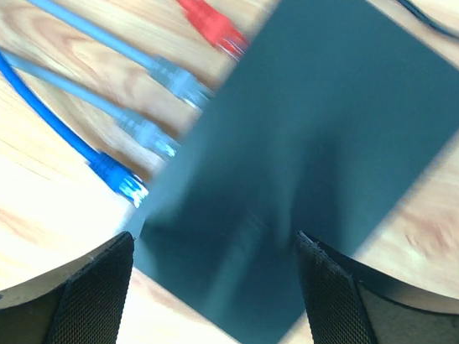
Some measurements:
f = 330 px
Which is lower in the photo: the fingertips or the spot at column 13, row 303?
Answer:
the spot at column 13, row 303
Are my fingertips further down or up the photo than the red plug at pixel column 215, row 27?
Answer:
down
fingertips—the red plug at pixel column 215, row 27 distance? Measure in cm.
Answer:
roughly 10.0 centimetres
